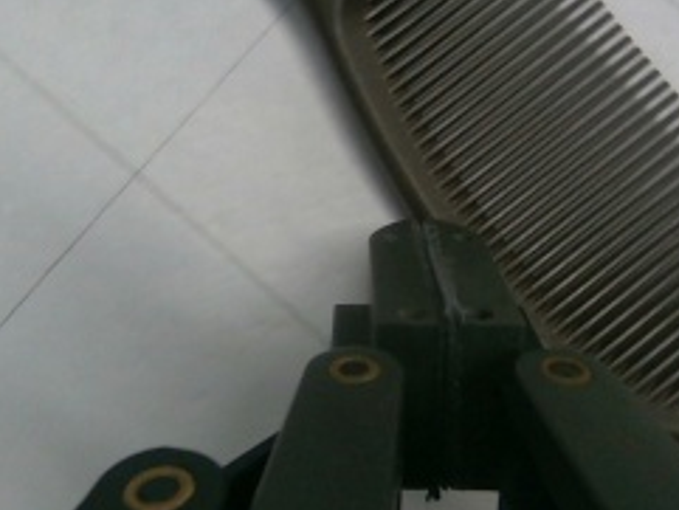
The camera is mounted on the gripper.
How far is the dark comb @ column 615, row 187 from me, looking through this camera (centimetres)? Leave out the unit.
11.2
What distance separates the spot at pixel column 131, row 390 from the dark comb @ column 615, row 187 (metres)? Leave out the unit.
0.098
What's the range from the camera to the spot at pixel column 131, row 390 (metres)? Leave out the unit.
0.116
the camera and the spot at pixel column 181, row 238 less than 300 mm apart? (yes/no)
yes
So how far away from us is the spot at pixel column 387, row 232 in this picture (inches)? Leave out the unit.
4.3
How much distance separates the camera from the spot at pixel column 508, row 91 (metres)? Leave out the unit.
0.115
